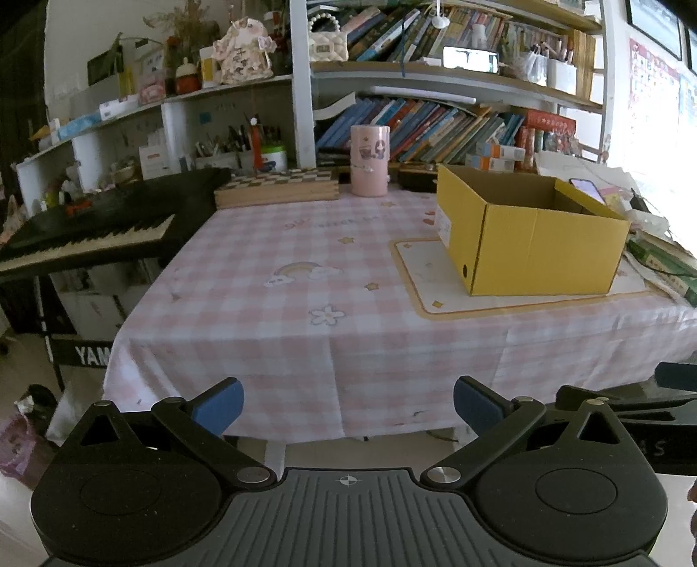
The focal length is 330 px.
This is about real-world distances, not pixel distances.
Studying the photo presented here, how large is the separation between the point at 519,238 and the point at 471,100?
67.4 cm

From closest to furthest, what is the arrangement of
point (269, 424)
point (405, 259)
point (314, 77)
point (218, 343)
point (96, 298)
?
point (218, 343) < point (269, 424) < point (405, 259) < point (314, 77) < point (96, 298)

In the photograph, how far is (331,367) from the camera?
0.36 meters

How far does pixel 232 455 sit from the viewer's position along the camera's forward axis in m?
0.07

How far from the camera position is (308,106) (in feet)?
2.31

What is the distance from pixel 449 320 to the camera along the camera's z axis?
348 mm

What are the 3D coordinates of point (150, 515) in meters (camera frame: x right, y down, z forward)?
(-0.037, 0.039, 0.042)

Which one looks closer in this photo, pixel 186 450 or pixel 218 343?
pixel 186 450

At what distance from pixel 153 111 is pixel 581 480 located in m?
1.35

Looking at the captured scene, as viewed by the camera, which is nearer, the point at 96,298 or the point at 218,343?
the point at 218,343

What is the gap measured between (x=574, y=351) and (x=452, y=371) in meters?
0.19

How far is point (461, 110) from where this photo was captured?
0.79 meters

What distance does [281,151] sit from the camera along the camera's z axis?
840 millimetres

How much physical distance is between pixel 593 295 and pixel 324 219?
19.01 inches

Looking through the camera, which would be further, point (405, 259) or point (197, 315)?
point (405, 259)

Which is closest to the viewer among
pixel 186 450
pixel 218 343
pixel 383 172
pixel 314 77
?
pixel 186 450

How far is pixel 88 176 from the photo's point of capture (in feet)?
2.65

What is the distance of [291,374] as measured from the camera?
0.36 meters

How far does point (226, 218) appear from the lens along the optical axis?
0.64 m

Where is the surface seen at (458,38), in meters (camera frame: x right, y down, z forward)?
(0.305, -0.737, 0.660)

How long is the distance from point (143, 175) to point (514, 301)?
1.09 meters

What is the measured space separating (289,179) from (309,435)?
54.5 centimetres

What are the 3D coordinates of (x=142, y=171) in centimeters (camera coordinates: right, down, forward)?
(-72.1, -44.7, 89.6)
